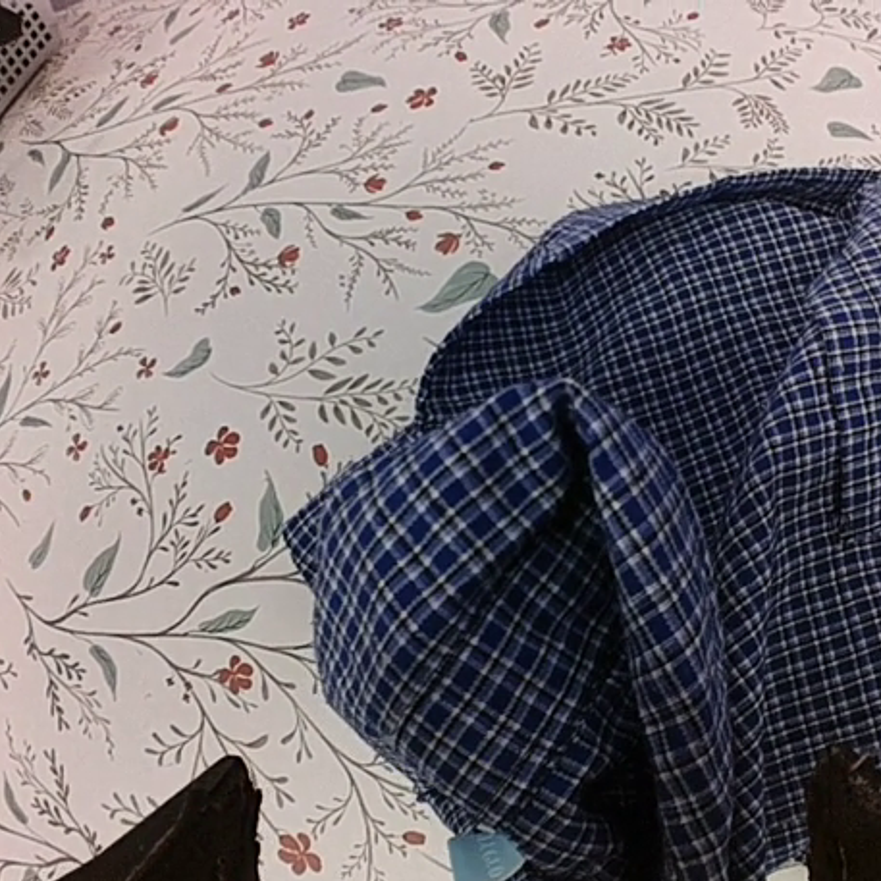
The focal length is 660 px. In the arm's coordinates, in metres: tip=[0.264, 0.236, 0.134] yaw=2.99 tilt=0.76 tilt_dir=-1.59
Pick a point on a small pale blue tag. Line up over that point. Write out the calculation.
Small pale blue tag: pixel (488, 858)
Spot straight below the gripper: (544, 778)
Gap right in the picture ≈ -0.012 m
Gap up in the picture ≈ -0.018 m
Picture right, in the arm's axes = (cos(yaw), sin(yaw)) = (cos(2.99), sin(2.99)) = (-0.989, 0.151)
Picture up, in the arm's axes = (-sin(yaw), cos(yaw)) = (-0.151, -0.989)
Move = gap right × picture right + gap up × picture up = -0.012 × (-0.989, 0.151) + (-0.018) × (-0.151, -0.989) = (0.015, 0.016) m
Goal = tip + move = (0.264, 0.236) + (0.015, 0.016) = (0.279, 0.252) m
Length of the move = √(0.015² + 0.016²) = 0.022 m
Lined up to begin with (within 0.02 m)? 0.022 ≥ 0.02, so no
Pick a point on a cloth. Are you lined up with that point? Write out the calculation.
Cloth: pixel (758, 482)
Spot straight below the gripper: (544, 778)
Gap right in the picture ≈ 0.051 m
Gap up in the picture ≈ 0.061 m
Picture right, in the arm's axes = (cos(yaw), sin(yaw)) = (cos(2.99), sin(2.99)) = (-0.989, 0.151)
Picture up, in the arm's axes = (-sin(yaw), cos(yaw)) = (-0.151, -0.989)
Move = gap right × picture right + gap up × picture up = 0.051 × (-0.989, 0.151) + 0.061 × (-0.151, -0.989) = (-0.060, -0.053) m
Goal = tip + move = (0.264, 0.236) + (-0.060, -0.053) = (0.204, 0.183) m
Length of the move = √((-0.060)² + (-0.053)²) = 0.080 m
Lined up (within 0.02 m)? 0.080 ≥ 0.02, so no
